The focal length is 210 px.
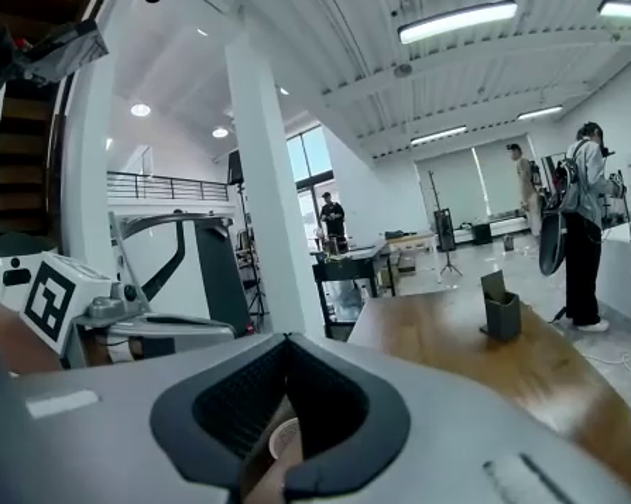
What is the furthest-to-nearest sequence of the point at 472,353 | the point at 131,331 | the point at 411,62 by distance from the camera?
the point at 411,62
the point at 472,353
the point at 131,331

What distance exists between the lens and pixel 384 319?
0.780m

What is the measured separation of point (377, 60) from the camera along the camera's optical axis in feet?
6.186

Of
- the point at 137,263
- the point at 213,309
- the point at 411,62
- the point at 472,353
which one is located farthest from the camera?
the point at 411,62

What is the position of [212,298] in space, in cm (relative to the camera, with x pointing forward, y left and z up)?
(112.4, 58.1, -27.7)

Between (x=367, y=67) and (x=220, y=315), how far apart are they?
2.964m

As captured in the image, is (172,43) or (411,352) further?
(172,43)

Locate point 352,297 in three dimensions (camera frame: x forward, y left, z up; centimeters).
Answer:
(220.6, -38.1, -46.8)

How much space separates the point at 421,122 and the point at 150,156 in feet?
22.606

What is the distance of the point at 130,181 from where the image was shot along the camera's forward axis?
4.374 meters

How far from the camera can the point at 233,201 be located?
7.601m

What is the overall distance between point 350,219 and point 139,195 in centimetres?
597.1

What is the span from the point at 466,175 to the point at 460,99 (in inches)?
74.41

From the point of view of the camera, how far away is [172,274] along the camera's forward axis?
959 mm

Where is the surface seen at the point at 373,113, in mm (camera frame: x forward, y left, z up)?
(3222, -1062, 2359)

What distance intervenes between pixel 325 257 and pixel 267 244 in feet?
2.185

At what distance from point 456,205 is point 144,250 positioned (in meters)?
5.632

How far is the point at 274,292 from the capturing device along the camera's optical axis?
1.214 metres

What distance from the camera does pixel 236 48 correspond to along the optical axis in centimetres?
105.6

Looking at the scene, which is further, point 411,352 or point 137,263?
point 137,263

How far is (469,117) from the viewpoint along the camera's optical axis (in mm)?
3280

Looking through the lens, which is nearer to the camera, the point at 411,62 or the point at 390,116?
the point at 411,62

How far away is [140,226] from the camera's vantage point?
0.871 m
